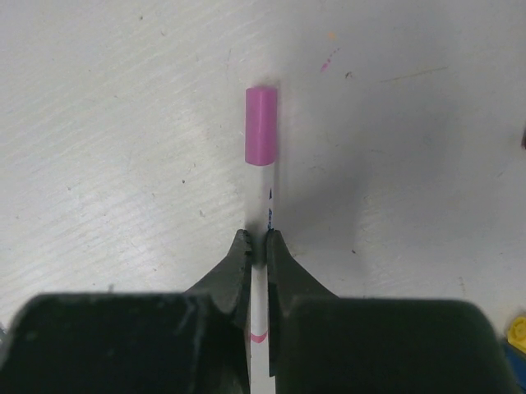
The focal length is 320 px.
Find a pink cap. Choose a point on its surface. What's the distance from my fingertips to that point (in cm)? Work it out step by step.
Where the fingertips would meet: at (261, 237), depth ≈ 14.9 cm
Pink cap: at (261, 98), depth ≈ 12.7 cm
Forward = object depth - fingertip depth = 12.7 - 14.9 = -2.2 cm
Right of the fingertips ≈ 0.0 cm
Down from the fingertips ≈ -5.8 cm
Distance = sqrt(forward^2 + right^2 + down^2) = sqrt((-2.2)^2 + 0.0^2 + (-5.8)^2) = 6.2 cm
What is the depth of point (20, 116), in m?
0.157
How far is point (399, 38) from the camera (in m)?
0.118
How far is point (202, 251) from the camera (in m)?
0.163
